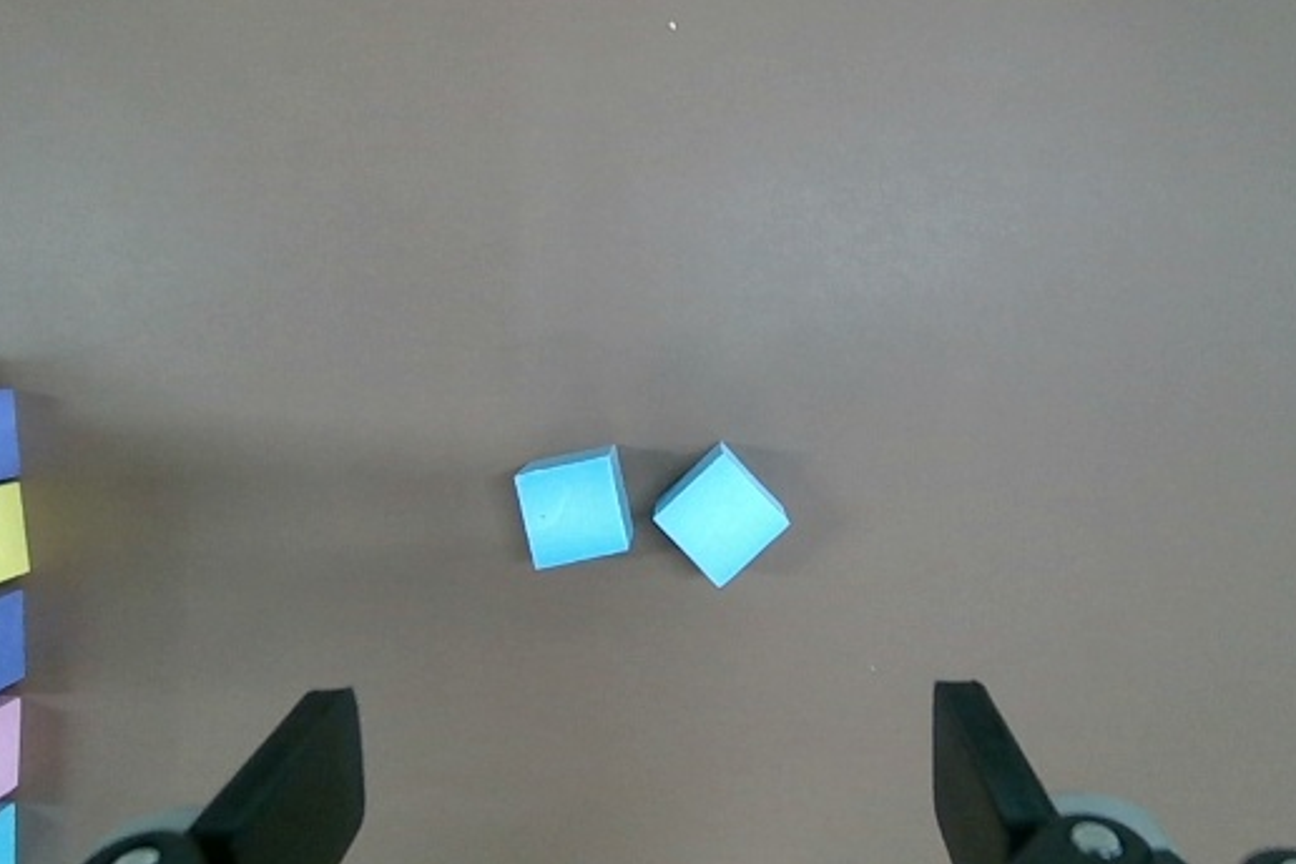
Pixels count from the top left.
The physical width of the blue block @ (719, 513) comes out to 67 mm.
